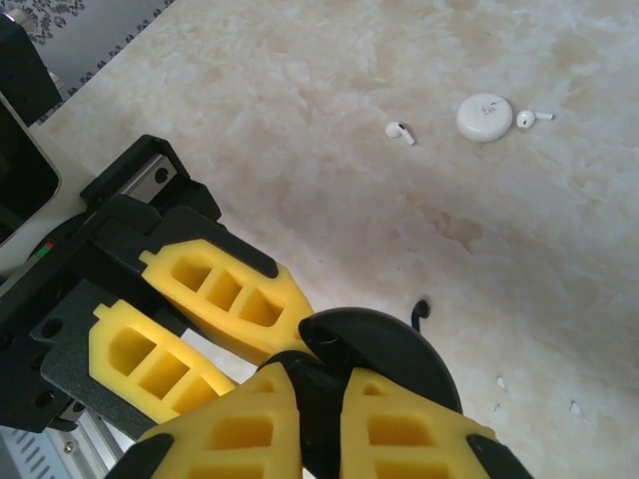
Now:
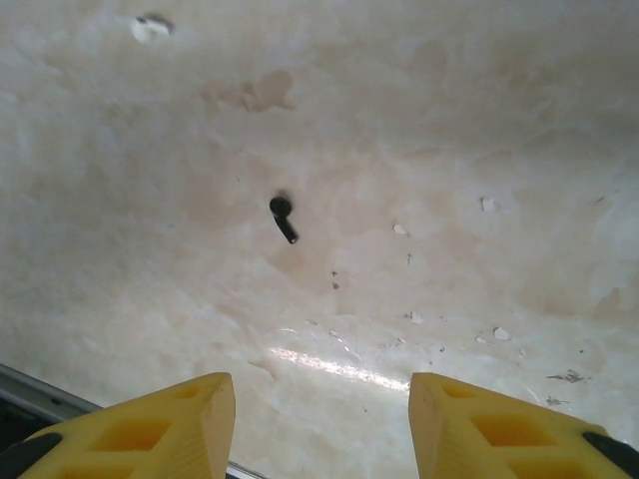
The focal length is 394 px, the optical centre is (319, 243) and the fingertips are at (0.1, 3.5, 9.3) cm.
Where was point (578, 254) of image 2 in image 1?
out of view
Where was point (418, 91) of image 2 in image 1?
[567, 304]
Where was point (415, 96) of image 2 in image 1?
[563, 305]
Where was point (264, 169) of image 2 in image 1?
[423, 275]
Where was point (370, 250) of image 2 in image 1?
[470, 383]
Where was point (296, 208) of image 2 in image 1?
[431, 317]
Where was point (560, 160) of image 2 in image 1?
out of view
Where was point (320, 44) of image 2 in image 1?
[515, 228]
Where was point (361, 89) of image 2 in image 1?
[528, 275]
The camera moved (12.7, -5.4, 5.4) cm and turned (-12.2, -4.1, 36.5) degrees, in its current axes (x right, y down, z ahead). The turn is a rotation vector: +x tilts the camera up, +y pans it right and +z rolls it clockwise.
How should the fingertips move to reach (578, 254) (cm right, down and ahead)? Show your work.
Match in image 1: out of view, so can't triangulate
Depth by eye ≈ 20.2 cm
Right of the camera = (x - centre x) × depth / focal length = (578 - 319) × 20.2 / 394 = 13.3 cm
Down from the camera = (y - centre y) × depth / focal length = (254 - 243) × 20.2 / 394 = 0.6 cm
Offset = (right, down, depth) - fingertips = (13.3, 0.6, 20.2) - (0.1, 3.5, 9.3) = (13.2, -2.9, 10.9) cm
Between the fingers? no
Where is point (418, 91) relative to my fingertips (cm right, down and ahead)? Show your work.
Match in image 1: (567, 304)
Lens distortion: small
Corrected for the turn = (567, 304) rotated by (12.2, 4.1, -36.5) degrees = (575, 44)
Disparity in x = 575 - 418 = 157 px
Pixels from centre = 575 - 319 = 256 px
Depth = (focal length × move right - pixels from centre × move ahead) / disparity = (394 × 12.7 - 256 × 5.4) / 157 = (5003.8 - 1382.4) / 157 = 3621.4 / 157 = 23.1 cm
Right of the camera = (x - centre x) × depth / focal length = (418 - 319) × 23.1 / 394 = 5.8 cm
Down from the camera = (y - centre y) × depth / focal length = (91 - 243) × 23.1 / 394 = -8.9 cm
Offset = (right, down, depth) - fingertips = (5.8, -8.9, 23.1) - (0.1, 3.5, 9.3) = (5.7, -12.4, 13.8) cm
Between the fingers? no
